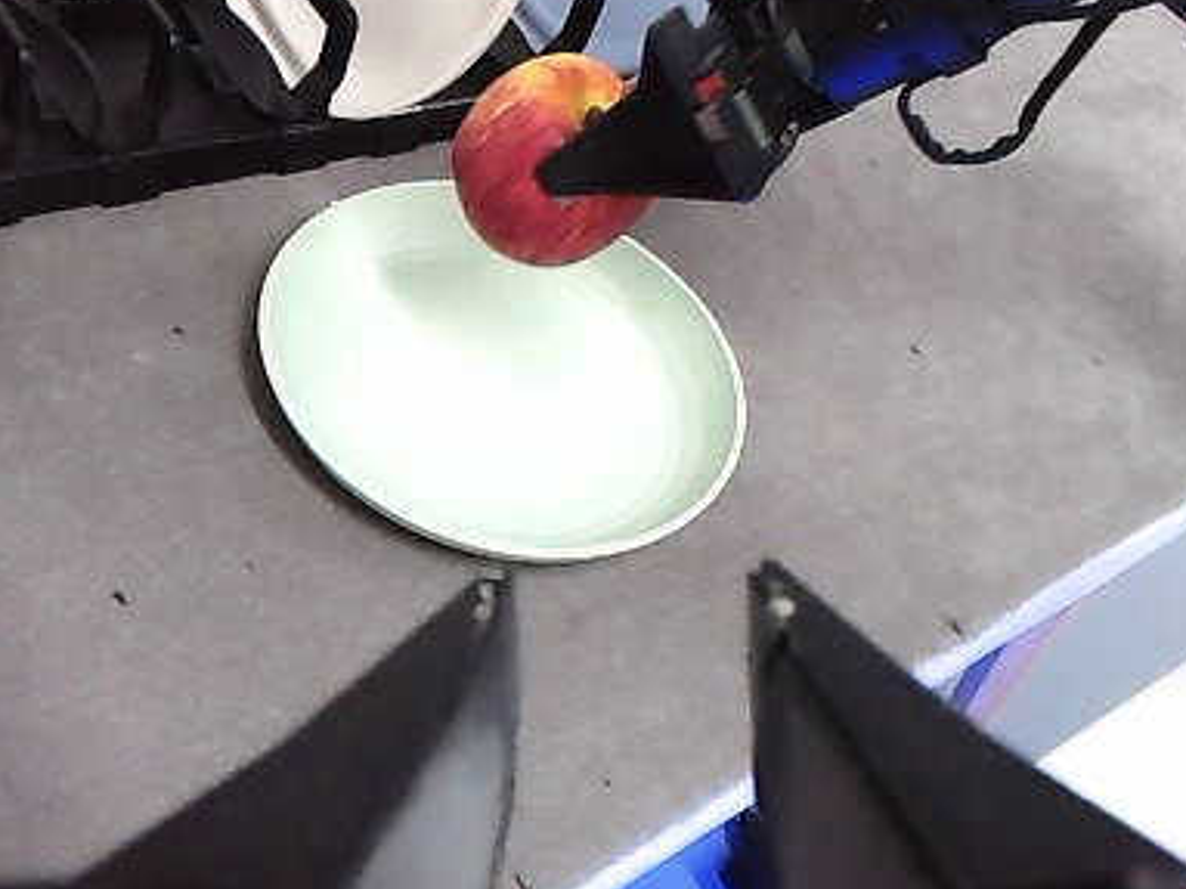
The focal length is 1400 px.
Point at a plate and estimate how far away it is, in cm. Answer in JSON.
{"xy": [503, 373], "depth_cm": 57.5}
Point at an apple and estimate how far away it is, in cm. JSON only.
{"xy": [543, 159], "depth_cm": 50.3}
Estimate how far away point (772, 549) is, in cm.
56.6
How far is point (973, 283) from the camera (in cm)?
74.2
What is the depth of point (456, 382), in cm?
56.3
